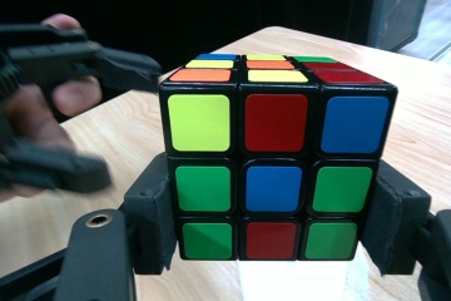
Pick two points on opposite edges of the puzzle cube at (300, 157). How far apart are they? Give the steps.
Physical span ≈ 5.7 cm
Endpoints: (168, 157), (380, 157)
Apparent span = 380 − 168 = 212 px
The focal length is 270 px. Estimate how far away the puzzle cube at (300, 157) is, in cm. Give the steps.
Distance from the camera = focal length × physical span / apparent span = 270 × 5.7 / 212 = 7.3 cm
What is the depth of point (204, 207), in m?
0.08
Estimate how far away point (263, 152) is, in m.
0.07
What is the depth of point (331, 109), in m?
0.07
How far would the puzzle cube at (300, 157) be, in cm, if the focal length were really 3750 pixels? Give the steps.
Distance from the camera = focal length × physical span / apparent span = 3750 × 5.7 / 212 = 100.8 cm
